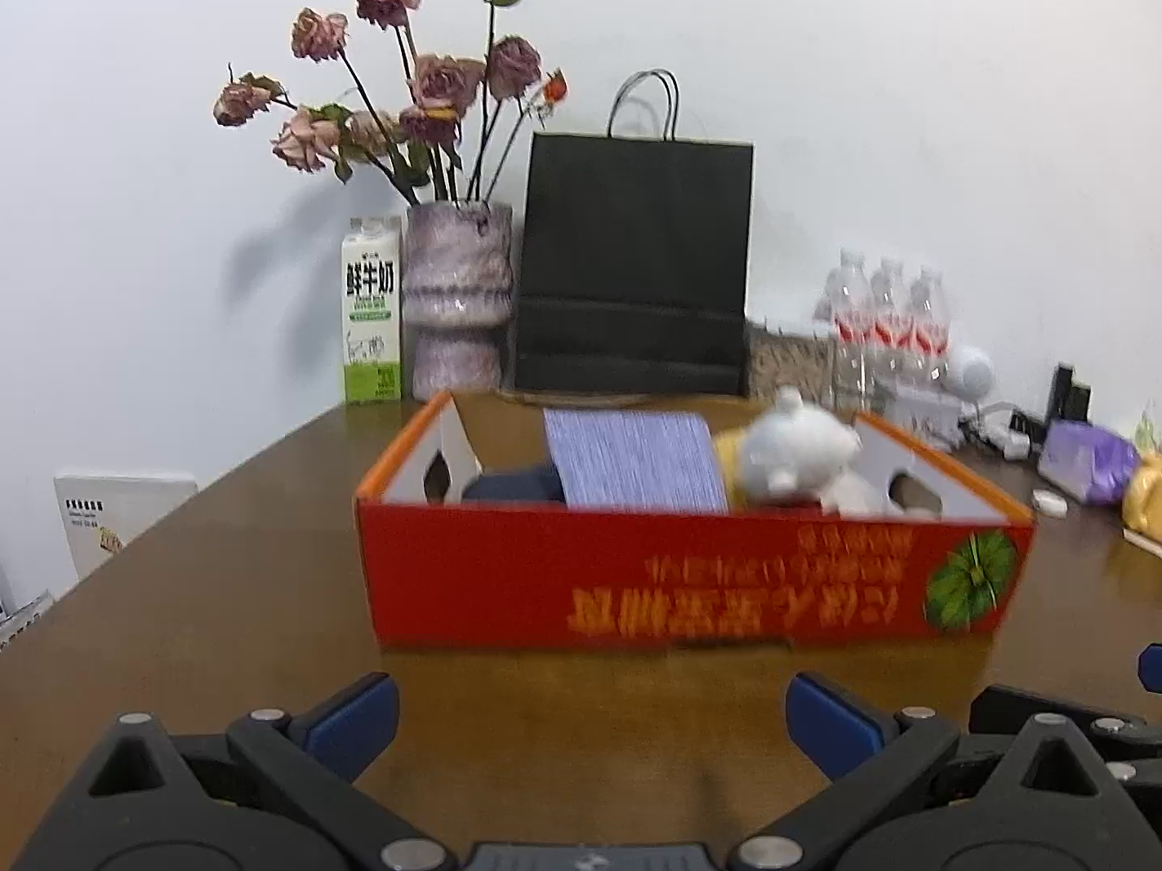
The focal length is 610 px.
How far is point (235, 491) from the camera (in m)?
0.430
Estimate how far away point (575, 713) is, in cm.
23.5
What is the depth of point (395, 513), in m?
0.233
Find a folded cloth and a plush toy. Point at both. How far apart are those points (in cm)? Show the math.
Folded cloth: at (632, 471), depth ≈ 32.9 cm
Plush toy: at (795, 459), depth ≈ 29.9 cm
Gap across the image ≈ 8.2 cm
Depth gap = 32.9 − 29.9 = 3.0 cm
Straight-line distance = √(gap across the image² + depth gap²) = √(8.2² + 3.0²) = 8.7 cm
